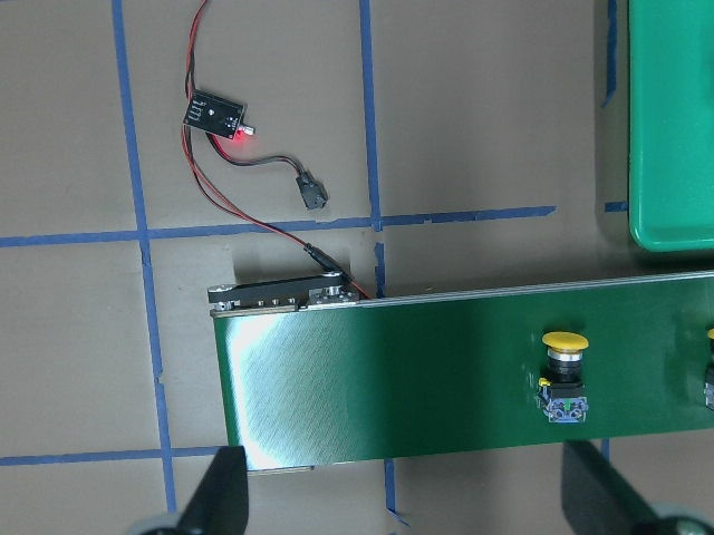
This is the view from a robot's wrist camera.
The yellow-capped button at <561, 340> lies to the gripper's right.
To be level with the yellow-capped button at <561, 340>, the gripper must still advance 308 mm.
